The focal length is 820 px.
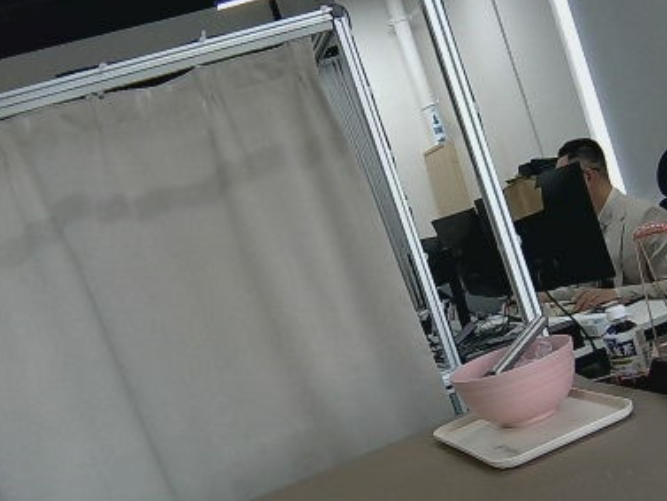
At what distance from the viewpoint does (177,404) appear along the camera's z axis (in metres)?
1.893

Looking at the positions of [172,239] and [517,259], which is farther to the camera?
[172,239]

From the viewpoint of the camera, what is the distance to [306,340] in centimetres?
195.4

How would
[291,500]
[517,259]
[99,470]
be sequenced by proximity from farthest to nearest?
1. [99,470]
2. [517,259]
3. [291,500]

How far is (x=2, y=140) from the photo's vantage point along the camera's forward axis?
1.915m

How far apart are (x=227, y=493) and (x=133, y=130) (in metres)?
0.861

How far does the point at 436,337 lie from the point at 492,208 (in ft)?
2.459

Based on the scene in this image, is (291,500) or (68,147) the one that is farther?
(68,147)

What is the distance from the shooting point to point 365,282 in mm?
2015

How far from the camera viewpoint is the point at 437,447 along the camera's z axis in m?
1.236

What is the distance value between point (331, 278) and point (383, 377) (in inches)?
10.76

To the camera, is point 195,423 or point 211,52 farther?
point 211,52

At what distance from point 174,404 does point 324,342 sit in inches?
14.58

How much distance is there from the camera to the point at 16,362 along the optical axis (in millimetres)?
1875

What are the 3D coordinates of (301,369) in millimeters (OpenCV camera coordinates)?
(-76, 282, 1948)

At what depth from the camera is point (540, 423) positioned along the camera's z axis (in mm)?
1137

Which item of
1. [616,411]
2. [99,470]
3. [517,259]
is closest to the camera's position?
[616,411]

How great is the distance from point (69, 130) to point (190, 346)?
0.550 meters

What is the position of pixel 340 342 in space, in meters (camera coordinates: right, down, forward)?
(0.017, 0.222, 1.976)

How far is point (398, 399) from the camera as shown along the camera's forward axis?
1995 mm

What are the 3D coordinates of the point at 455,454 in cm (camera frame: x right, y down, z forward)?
(17.7, 29.7, 116.8)

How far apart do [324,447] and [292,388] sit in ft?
0.525

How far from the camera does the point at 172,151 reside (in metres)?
1.985
